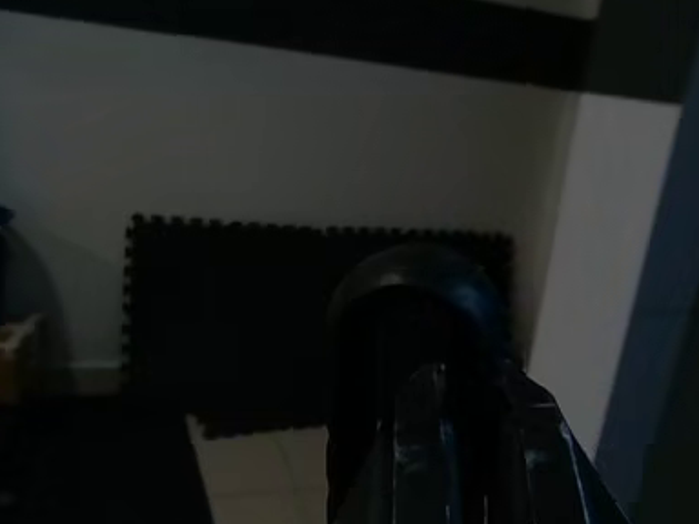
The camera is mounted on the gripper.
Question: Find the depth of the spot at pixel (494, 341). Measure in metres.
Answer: 0.100

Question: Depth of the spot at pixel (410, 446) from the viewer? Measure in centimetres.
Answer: 7.9

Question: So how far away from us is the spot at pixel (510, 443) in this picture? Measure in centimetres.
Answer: 8.3

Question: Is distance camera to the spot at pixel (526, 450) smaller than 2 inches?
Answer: No

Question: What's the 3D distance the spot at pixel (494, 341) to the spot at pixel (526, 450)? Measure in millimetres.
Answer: 23

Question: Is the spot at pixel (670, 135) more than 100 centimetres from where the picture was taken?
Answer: No

